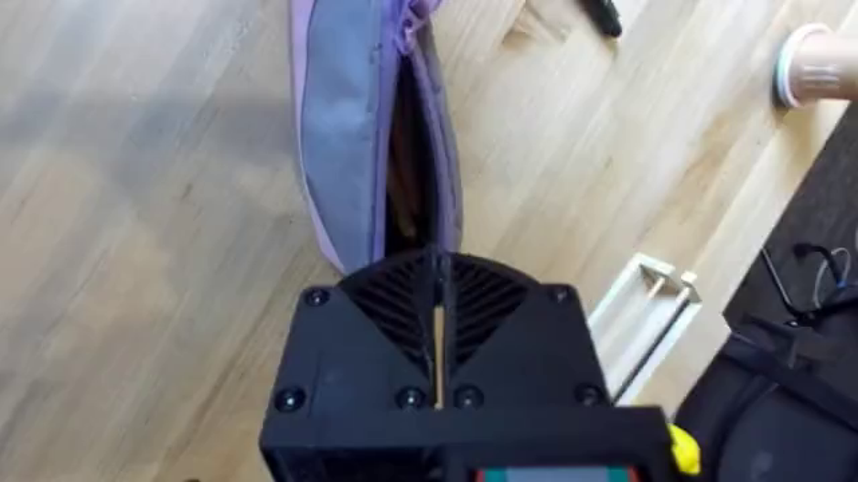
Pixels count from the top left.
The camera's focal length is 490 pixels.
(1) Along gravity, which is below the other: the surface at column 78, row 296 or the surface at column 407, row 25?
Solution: Of the surface at column 78, row 296 and the surface at column 407, row 25, the surface at column 78, row 296 is lower.
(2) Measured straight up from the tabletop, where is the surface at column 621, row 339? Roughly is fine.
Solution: The surface at column 621, row 339 is 3cm above the tabletop.
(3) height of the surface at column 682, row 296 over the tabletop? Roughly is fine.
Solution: Measured up from the tabletop, the surface at column 682, row 296 is at 6cm.
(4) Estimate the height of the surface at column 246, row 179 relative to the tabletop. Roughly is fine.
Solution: Relative to the tabletop, the height of the surface at column 246, row 179 is 0cm.
